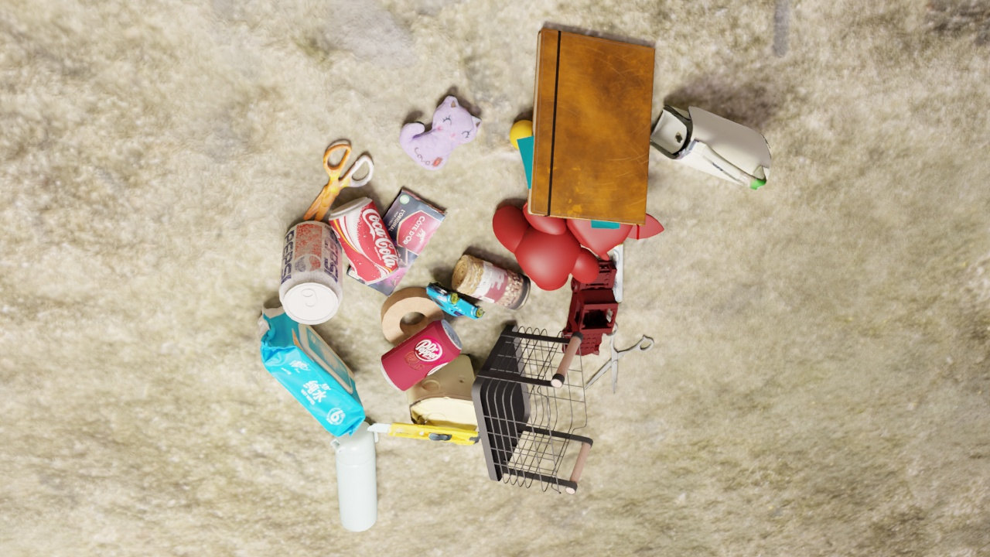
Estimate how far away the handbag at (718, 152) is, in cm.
94.5
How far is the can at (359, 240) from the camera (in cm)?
94.8
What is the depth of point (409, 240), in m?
0.99
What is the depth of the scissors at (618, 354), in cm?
120.1
